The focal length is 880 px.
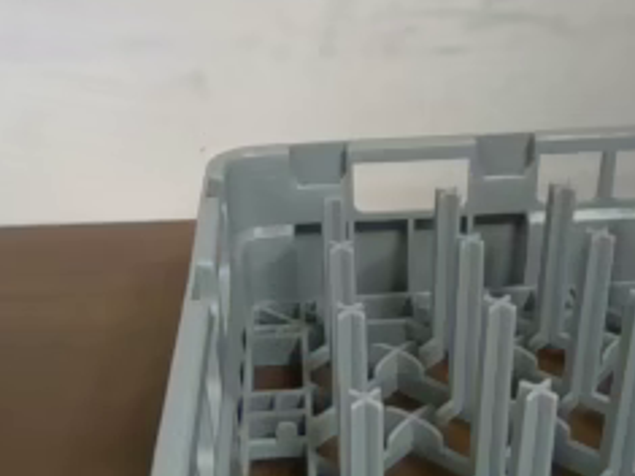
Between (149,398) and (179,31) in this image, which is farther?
(179,31)

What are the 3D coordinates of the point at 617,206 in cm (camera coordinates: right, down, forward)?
(16.2, -1.6, 47.8)

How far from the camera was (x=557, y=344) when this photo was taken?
442 millimetres

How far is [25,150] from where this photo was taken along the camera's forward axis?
2.027 feet

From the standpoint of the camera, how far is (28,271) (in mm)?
574

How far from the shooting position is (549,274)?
0.45m

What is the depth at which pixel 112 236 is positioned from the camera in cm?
61.8

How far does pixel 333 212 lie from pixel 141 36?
220 mm

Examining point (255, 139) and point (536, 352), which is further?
point (255, 139)

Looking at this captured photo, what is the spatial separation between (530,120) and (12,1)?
351mm

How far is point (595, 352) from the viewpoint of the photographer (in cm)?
39.2

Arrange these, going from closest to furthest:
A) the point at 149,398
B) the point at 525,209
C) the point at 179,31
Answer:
the point at 149,398 < the point at 525,209 < the point at 179,31

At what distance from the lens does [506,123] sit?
1.996 feet

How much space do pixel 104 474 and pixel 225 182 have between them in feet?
0.48

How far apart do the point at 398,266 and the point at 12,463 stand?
226mm

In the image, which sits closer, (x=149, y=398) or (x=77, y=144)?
(x=149, y=398)

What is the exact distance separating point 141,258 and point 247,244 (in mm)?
151

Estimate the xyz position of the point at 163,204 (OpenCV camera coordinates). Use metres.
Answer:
(-0.111, -0.024, 0.635)

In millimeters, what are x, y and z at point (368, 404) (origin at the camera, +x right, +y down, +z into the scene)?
(16, 50, 263)

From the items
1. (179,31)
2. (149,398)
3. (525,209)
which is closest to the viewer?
(149,398)

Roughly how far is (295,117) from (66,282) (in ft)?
0.62

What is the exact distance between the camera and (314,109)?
1.984 ft

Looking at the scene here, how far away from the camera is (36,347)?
487mm
